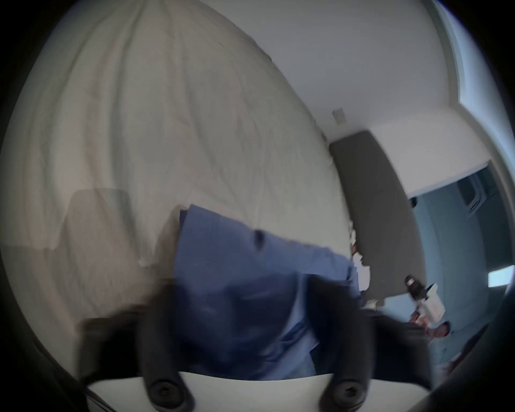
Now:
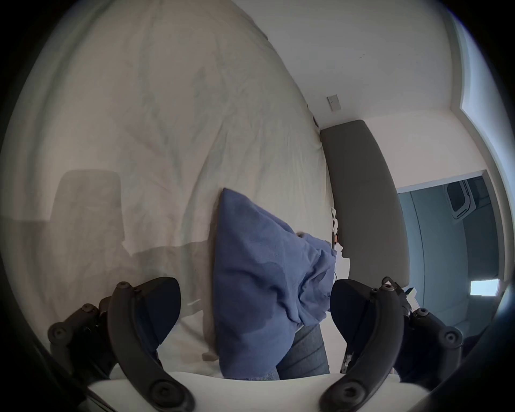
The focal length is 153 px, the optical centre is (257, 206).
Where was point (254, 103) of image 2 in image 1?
[280, 142]
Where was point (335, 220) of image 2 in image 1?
[352, 232]
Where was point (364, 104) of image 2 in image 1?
[368, 113]
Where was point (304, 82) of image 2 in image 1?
[309, 99]
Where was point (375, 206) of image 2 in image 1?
[389, 214]
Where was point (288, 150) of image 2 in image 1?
[309, 178]
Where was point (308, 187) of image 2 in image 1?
[327, 207]
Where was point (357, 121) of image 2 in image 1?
[364, 131]
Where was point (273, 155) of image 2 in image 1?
[300, 188]
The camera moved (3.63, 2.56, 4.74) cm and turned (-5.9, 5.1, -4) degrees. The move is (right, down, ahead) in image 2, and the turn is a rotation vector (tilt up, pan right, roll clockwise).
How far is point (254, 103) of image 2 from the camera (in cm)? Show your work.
In image 1: (280, 142)
Lens distortion: too large to triangulate
Estimated depth ≈ 23.0 cm
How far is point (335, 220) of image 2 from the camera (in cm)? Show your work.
In image 1: (352, 232)
Lens distortion: too large to triangulate
Estimated depth ≈ 83.5 cm
